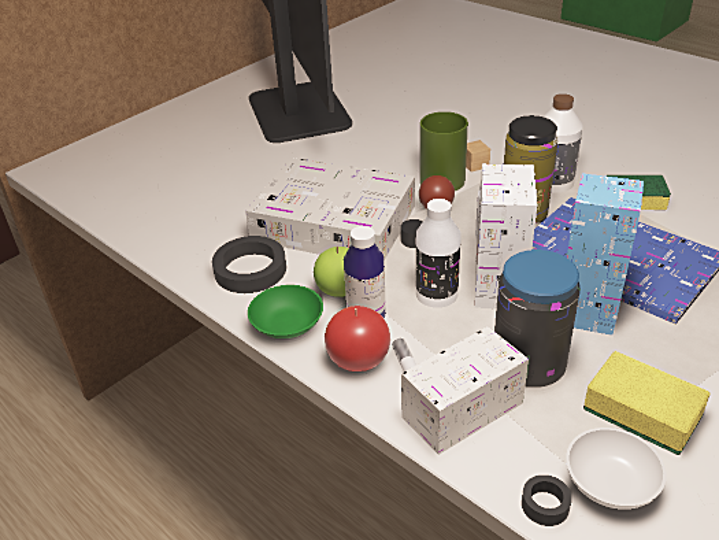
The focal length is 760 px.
range delta the mug at (444, 147) minus the box at (603, 247) = 29.8 centimetres
range delta the surface at (218, 172) minus the surface at (686, 395) = 49.8 centimetres
the sponge at (647, 402) distance from lens = 83.4 centimetres
